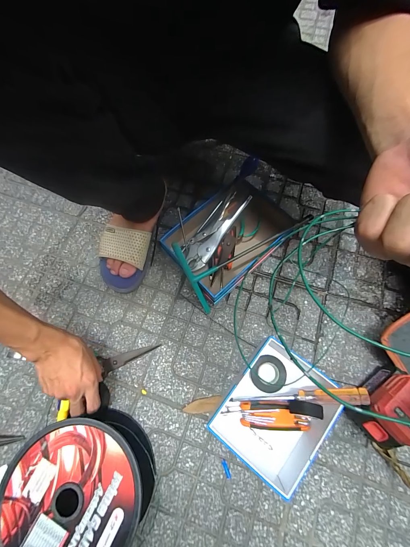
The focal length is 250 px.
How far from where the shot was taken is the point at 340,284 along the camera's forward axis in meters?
0.531

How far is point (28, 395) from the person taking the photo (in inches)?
18.92

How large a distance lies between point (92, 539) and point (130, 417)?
15.6cm

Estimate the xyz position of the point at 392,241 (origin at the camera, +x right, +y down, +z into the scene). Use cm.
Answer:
(10.9, -1.9, 14.4)

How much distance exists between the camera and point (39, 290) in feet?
1.814

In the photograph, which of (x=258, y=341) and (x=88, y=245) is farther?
(x=88, y=245)

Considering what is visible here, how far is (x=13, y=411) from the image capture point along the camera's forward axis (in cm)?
47.2

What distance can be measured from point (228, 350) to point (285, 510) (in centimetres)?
26.2

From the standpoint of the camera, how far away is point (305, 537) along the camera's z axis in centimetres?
39.0

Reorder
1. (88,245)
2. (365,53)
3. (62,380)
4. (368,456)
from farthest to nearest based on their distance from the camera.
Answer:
(88,245) > (368,456) > (62,380) > (365,53)

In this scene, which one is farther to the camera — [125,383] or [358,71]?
[125,383]

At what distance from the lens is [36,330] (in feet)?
1.143

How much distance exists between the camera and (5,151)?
259 millimetres

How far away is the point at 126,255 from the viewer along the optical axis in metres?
0.524

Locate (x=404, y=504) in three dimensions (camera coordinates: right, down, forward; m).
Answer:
(0.320, 0.369, 0.397)

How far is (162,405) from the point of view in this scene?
0.465 m

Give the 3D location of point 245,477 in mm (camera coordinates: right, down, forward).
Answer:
(68, 345, 420)

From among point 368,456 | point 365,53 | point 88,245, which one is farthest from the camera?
point 88,245

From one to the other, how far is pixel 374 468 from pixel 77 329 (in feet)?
1.964

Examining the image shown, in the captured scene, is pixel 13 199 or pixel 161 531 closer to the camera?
pixel 161 531

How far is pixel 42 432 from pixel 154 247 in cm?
38.5

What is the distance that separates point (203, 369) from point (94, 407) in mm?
197

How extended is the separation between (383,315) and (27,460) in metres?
0.663
